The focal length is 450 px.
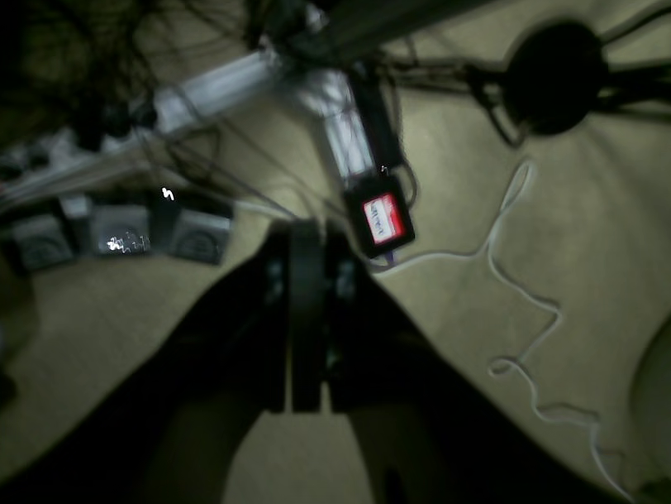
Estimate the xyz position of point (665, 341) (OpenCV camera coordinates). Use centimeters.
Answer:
(84.9, 23.1, 122.2)

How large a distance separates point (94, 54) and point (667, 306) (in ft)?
4.551

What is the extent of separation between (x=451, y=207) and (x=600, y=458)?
2.936ft

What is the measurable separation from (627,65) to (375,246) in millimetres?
710

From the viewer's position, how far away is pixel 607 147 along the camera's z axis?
1022mm

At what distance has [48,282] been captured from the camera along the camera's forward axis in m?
0.671

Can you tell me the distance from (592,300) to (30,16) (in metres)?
1.246

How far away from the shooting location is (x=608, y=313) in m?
1.152

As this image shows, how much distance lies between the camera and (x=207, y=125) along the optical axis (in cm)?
68.8

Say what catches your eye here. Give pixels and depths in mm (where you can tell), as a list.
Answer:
- white cable (542,304)
- power strip (35,162): 562 mm

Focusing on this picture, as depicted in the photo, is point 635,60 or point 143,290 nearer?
point 143,290

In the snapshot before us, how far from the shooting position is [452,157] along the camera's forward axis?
0.915 m

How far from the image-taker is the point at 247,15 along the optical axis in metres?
0.654

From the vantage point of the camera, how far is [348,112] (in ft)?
2.361

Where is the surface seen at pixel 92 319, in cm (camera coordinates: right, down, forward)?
(-39.8, 11.0, 70.5)

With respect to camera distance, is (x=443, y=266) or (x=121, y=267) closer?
(x=121, y=267)

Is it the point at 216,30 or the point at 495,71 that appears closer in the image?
the point at 216,30

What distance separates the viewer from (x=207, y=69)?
65.3 cm
